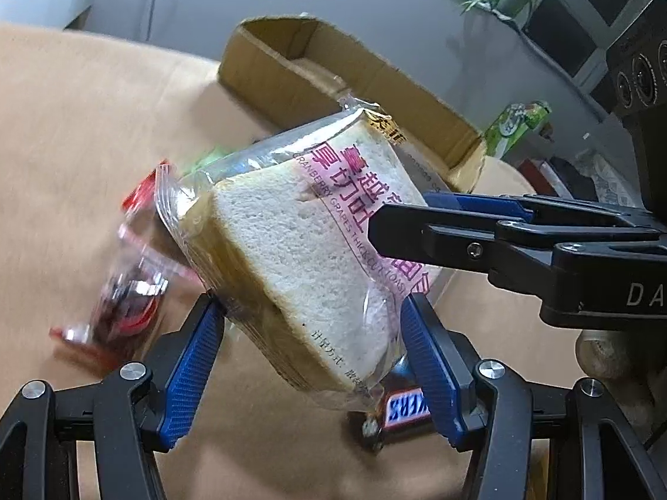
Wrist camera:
<question>Quick check: the bagged bread slice at (285, 270) wider than 0.8 in? Answer yes or no.</question>
<answer>yes</answer>
<question>The bagged bread slice at (285, 270) and the cardboard box at (288, 68): which of them is farther from the lens?</question>
<answer>The cardboard box.</answer>
